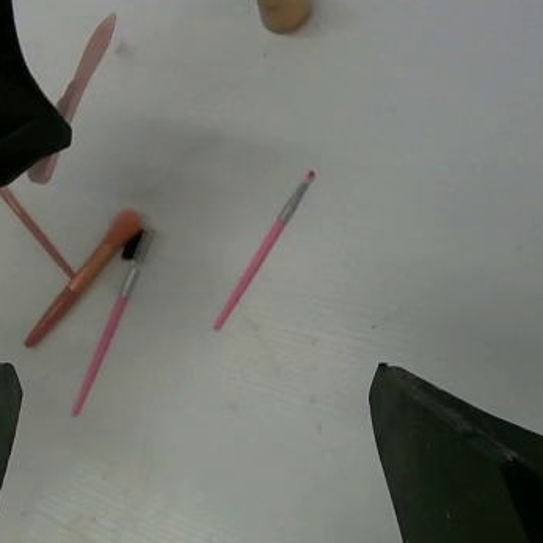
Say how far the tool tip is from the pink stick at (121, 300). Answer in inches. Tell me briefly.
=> roughly 10.5 inches
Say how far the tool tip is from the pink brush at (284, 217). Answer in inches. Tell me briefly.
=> roughly 10.3 inches
